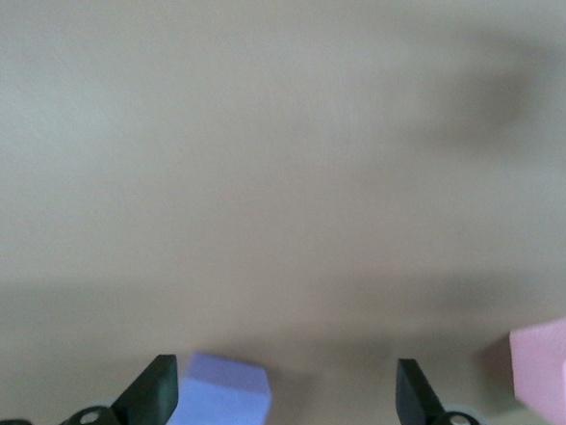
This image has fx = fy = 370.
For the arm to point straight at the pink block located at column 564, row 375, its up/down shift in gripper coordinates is 2 in down.
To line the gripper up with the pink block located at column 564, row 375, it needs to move 8 in right.
